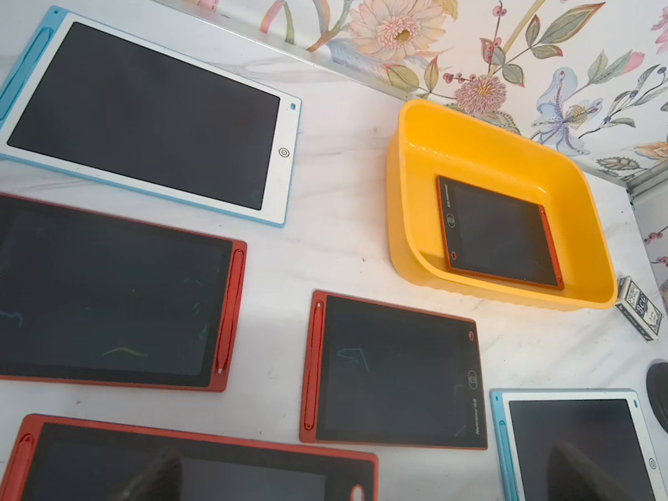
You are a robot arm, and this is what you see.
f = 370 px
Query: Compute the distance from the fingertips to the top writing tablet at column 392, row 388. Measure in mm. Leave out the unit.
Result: 324
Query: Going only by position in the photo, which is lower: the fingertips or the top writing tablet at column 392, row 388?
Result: the fingertips
